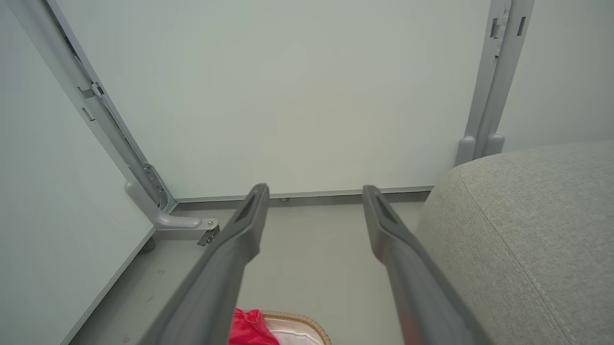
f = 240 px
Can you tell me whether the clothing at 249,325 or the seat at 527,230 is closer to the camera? seat
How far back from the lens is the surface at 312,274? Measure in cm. 60.7
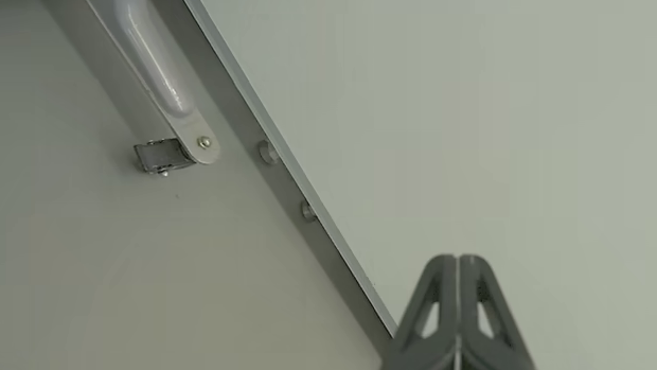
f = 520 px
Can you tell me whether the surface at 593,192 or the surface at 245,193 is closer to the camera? surface at 593,192
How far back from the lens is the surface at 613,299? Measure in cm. 62.3
